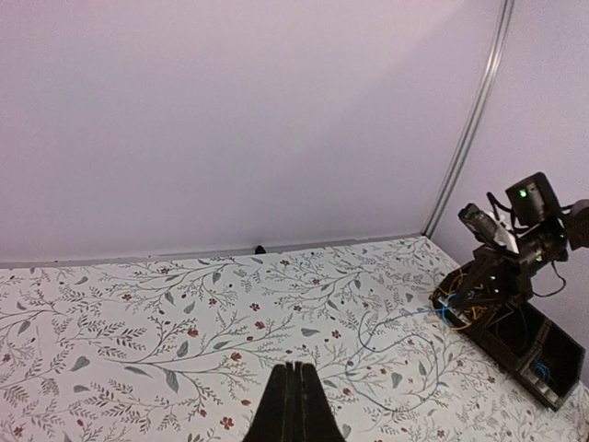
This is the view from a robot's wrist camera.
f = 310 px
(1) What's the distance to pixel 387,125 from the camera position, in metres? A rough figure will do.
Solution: 0.66 metres, roughly.
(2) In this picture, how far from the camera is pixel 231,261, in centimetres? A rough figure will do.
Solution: Around 59 centimetres.
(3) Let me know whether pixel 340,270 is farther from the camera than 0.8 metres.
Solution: no
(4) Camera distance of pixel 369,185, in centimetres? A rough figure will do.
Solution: Roughly 73 centimetres.
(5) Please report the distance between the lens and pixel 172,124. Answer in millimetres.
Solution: It's about 465 millimetres away.
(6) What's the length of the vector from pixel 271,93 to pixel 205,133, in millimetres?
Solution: My estimate is 130 millimetres.
